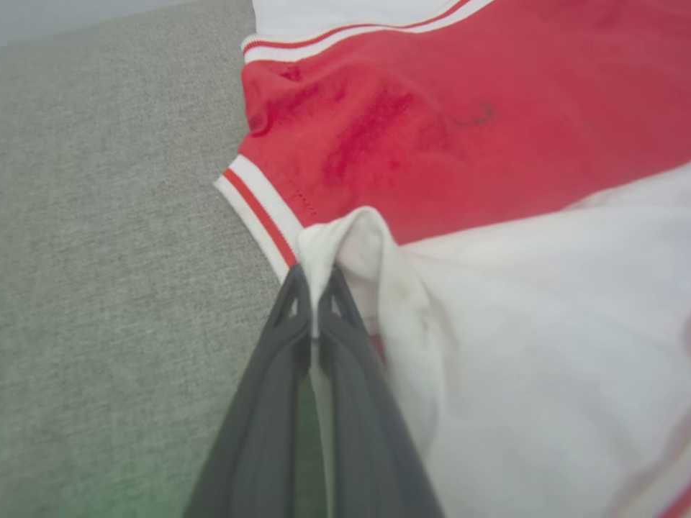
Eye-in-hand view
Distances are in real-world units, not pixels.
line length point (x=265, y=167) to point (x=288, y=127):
2.1 centimeters
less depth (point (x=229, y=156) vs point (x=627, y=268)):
Point (x=627, y=268)
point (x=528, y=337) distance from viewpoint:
9.7 centimeters
